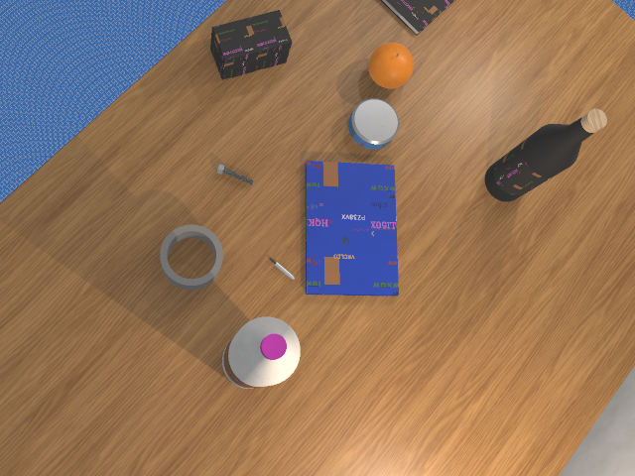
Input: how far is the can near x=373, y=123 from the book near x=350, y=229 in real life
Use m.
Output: 0.19
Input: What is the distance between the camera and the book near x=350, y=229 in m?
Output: 1.20
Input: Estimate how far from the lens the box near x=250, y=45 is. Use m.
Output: 1.18
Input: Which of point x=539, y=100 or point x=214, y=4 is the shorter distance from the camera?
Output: point x=539, y=100
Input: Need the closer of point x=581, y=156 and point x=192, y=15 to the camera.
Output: point x=581, y=156
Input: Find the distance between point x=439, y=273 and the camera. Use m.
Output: 1.23
